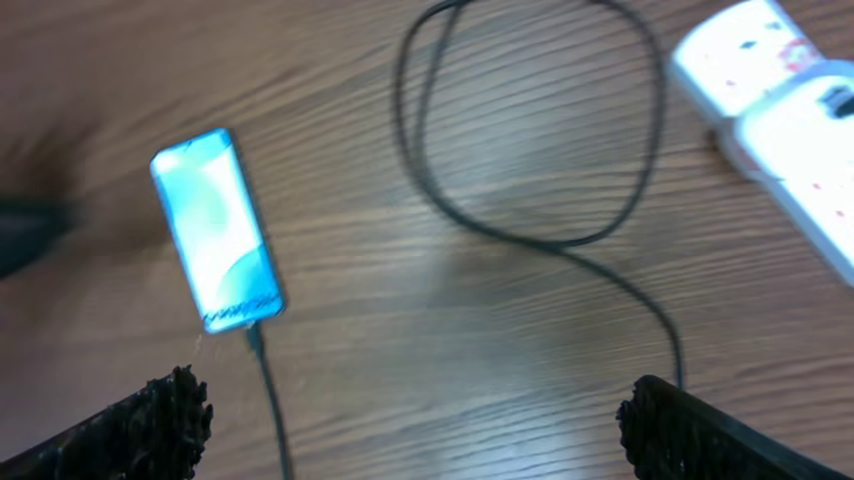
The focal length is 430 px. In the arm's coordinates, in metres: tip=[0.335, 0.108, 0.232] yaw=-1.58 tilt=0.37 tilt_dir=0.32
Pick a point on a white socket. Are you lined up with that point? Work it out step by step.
White socket: at (787, 92)
Where the gripper would land: (463, 259)
Error right in the picture ≈ 0.186 m
Error up in the picture ≈ 0.108 m
Picture right, in the arm's axes = (cos(yaw), sin(yaw)) = (cos(-1.58), sin(-1.58)) = (-0.009, -1.000)
Picture up, in the arm's axes = (-sin(yaw), cos(yaw)) = (1.000, -0.009)
Move = error right * picture right + error up * picture up = 0.186 * (-0.009, -1.000) + 0.108 * (1.000, -0.009) = (0.106, -0.187) m
New position = tip + move = (0.335, 0.108) + (0.106, -0.187) = (0.441, -0.079) m
Distance to move = sqrt(0.106^2 + (-0.187)^2) = 0.215 m
Lined up (within 0.02 m)? 0.215 >= 0.02, so no
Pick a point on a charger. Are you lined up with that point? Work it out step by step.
Charger: at (534, 240)
Where the gripper would land: (463, 259)
Error right in the picture ≈ 0.053 m
Error up in the picture ≈ 0.015 m
Picture right, in the arm's axes = (cos(yaw), sin(yaw)) = (cos(-1.58), sin(-1.58)) = (-0.009, -1.000)
Picture up, in the arm's axes = (-sin(yaw), cos(yaw)) = (1.000, -0.009)
Move = error right * picture right + error up * picture up = 0.053 * (-0.009, -1.000) + 0.015 * (1.000, -0.009) = (0.015, -0.053) m
New position = tip + move = (0.335, 0.108) + (0.015, -0.053) = (0.350, 0.055) m
Distance to move = sqrt(0.015^2 + (-0.053)^2) = 0.055 m
Lined up (within 0.02 m)? 0.055 >= 0.02, so no
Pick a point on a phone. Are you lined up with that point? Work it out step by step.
Phone: at (216, 228)
Where the gripper would land: (463, 259)
Error right in the picture ≈ -0.200 m
Error up in the picture ≈ 0.021 m
Picture right, in the arm's axes = (cos(yaw), sin(yaw)) = (cos(-1.58), sin(-1.58)) = (-0.009, -1.000)
Picture up, in the arm's axes = (-sin(yaw), cos(yaw)) = (1.000, -0.009)
Move = error right * picture right + error up * picture up = -0.200 * (-0.009, -1.000) + 0.021 * (1.000, -0.009) = (0.023, 0.200) m
New position = tip + move = (0.335, 0.108) + (0.023, 0.200) = (0.358, 0.308) m
Distance to move = sqrt(0.023^2 + 0.200^2) = 0.201 m
Lined up (within 0.02 m)? 0.201 >= 0.02, so no
